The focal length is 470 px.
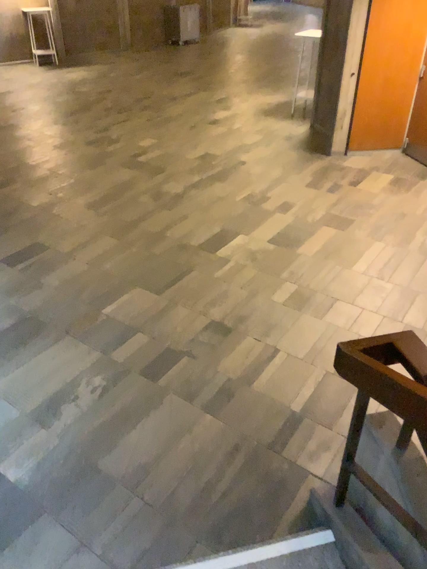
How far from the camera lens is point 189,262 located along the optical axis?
4031 millimetres

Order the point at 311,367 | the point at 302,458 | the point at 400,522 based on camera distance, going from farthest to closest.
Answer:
the point at 311,367
the point at 302,458
the point at 400,522

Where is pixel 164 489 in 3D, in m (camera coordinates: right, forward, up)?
(-0.24, 2.31, -1.03)

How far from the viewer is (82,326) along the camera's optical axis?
131 inches

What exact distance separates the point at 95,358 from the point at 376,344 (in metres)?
1.92

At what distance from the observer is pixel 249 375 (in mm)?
2943

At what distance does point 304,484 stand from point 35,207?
3888 mm

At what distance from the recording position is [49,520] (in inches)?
85.6

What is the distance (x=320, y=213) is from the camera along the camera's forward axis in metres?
4.78

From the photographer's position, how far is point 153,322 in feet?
11.1

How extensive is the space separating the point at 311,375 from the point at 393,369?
1.37 metres

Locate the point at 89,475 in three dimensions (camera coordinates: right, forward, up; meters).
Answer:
(-0.62, 2.37, -0.99)

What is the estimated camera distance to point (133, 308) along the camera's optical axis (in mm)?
3498

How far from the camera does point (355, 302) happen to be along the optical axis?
356 cm

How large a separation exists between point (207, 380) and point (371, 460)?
46.3 inches

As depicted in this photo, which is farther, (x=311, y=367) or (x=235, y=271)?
(x=235, y=271)

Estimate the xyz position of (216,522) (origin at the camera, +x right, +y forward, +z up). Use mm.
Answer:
(15, 2172, -1125)

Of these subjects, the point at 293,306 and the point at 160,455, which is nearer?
the point at 160,455

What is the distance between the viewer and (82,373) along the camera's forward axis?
2955mm

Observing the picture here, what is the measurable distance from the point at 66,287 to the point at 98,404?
1.28 meters

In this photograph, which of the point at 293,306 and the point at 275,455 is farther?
the point at 293,306

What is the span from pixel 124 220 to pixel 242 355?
86.3 inches

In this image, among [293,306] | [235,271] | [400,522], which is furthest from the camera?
[235,271]
